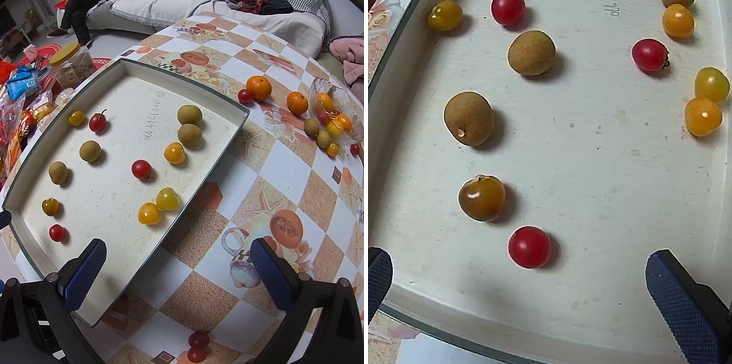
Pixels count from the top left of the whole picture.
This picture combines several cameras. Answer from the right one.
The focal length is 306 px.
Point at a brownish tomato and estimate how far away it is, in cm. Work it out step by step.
Position in the image: (481, 198)
Edges: (469, 216), (497, 178)
Span in pixels = √((497 - 469)² + (216 - 178)²) = 47 px
Actual span ≈ 2.3 cm
Distance = focal length × actual span / span in pixels = 306 × 2.3 / 47 = 15.0 cm
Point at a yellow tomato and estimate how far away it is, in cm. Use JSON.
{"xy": [445, 15], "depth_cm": 17.8}
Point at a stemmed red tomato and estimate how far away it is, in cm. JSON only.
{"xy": [508, 8], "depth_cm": 17.2}
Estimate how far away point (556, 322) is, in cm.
14.1
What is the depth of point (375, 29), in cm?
21.1
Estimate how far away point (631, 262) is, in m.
0.14
